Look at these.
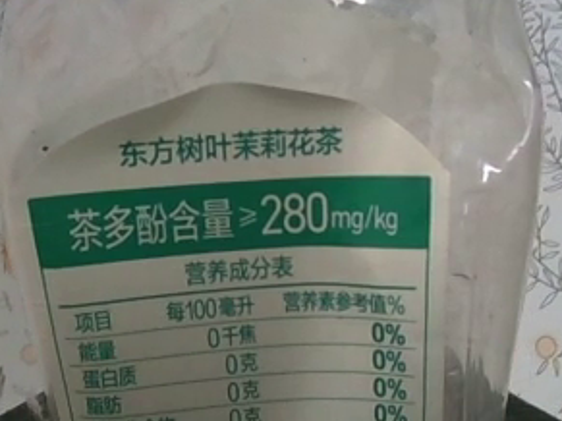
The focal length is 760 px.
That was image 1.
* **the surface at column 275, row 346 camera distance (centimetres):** 7.9
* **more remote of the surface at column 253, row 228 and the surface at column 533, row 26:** surface at column 533, row 26
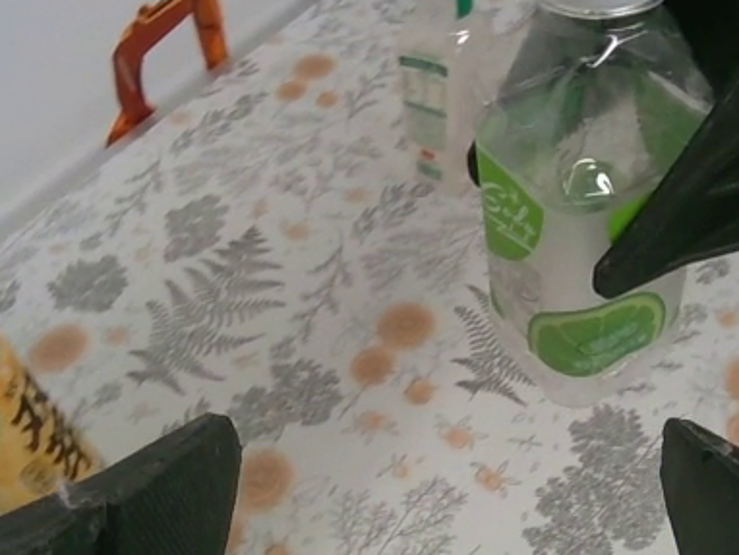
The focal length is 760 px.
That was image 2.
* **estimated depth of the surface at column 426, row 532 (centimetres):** 43.8
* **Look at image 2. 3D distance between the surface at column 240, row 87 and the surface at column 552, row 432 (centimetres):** 46.0
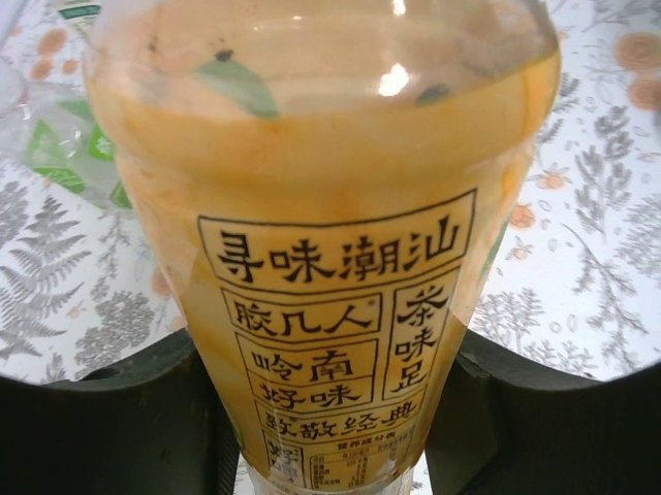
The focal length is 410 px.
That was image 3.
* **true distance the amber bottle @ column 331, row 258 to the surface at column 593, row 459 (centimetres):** 4.0
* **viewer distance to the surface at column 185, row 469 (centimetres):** 7.9
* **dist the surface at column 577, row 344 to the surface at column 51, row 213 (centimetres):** 46.6
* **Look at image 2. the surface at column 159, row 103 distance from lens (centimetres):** 77.8
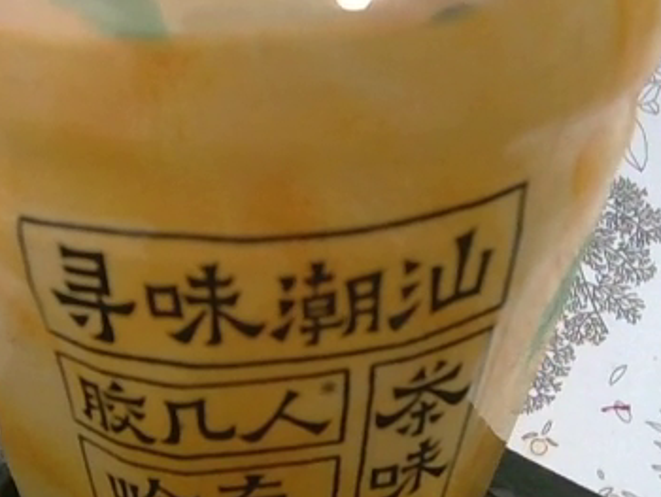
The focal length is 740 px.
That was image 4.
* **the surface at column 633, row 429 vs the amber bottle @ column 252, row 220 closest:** amber bottle @ column 252, row 220
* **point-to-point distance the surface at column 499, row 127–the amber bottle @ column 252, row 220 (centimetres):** 1.7
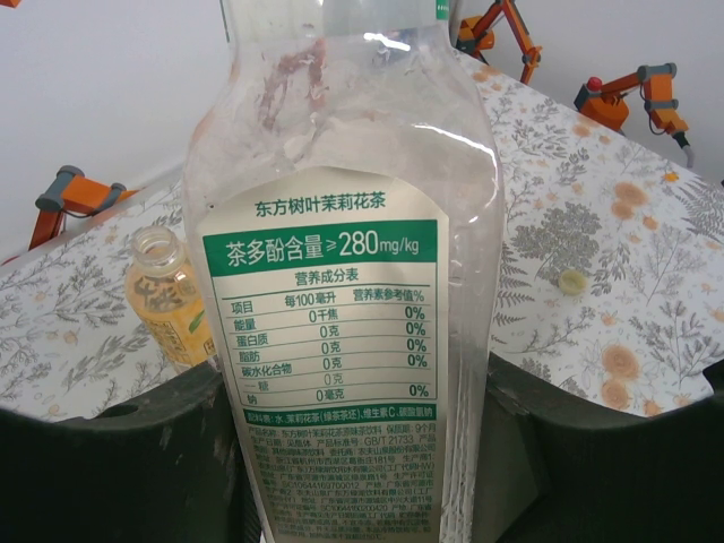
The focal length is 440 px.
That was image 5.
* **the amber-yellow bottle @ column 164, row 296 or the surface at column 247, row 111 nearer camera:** surface at column 247, row 111
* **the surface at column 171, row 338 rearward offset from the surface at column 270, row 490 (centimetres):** 22.4
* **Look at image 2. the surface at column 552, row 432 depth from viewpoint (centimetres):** 46.9
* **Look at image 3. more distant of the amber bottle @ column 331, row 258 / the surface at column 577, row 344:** surface at column 577, row 344
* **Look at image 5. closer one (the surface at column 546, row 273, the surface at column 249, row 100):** surface at column 249, row 100
